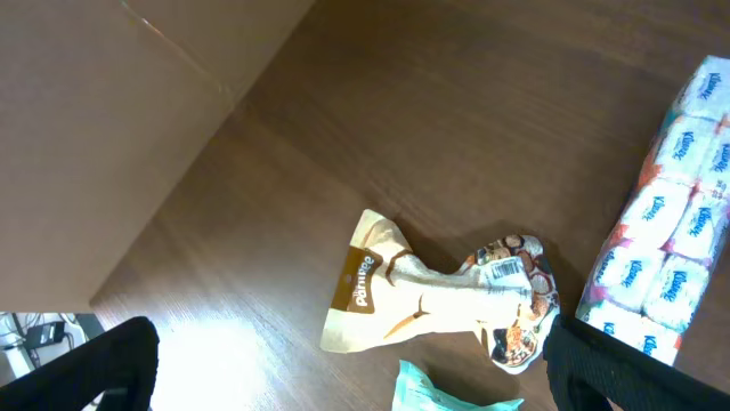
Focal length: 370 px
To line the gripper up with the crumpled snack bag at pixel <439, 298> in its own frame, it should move 2.7 inches right and 6.2 inches down.
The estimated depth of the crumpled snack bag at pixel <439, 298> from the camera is 13.7 inches.
